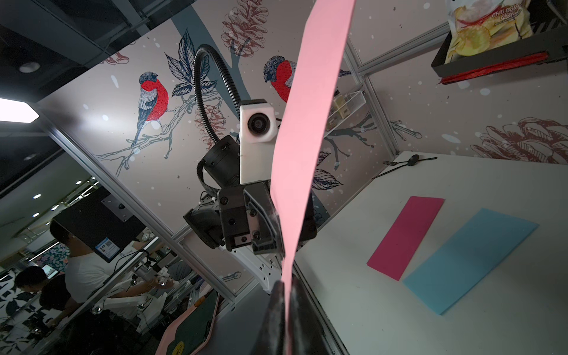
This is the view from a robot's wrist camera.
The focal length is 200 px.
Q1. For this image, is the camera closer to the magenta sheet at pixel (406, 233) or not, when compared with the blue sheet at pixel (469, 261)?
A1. no

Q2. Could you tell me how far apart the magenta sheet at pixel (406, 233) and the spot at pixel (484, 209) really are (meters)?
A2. 0.202 m

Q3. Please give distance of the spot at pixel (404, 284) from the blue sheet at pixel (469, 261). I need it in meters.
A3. 0.157 m

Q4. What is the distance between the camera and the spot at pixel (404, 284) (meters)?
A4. 0.521 m

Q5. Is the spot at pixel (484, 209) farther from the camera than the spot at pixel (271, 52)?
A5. no

